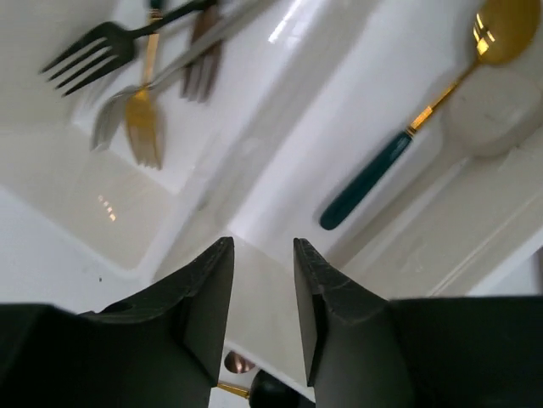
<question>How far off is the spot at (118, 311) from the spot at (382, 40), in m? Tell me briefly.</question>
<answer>Just about 0.210 meters.</answer>
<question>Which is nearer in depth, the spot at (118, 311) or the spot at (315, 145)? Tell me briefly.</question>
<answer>The spot at (118, 311) is closest.</answer>
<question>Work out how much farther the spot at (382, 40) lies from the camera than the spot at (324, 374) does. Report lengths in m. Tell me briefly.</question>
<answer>Looks like 0.142 meters.</answer>
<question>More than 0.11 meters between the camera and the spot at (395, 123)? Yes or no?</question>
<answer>yes</answer>
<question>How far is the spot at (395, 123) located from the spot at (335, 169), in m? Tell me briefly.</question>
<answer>It's about 0.050 meters.</answer>
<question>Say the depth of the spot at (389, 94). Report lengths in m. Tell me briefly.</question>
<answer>Maybe 0.214 meters.</answer>
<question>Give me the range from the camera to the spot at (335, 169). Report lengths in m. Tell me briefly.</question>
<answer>About 0.235 meters.</answer>
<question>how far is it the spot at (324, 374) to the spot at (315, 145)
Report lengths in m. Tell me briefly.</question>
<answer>~0.186 meters</answer>
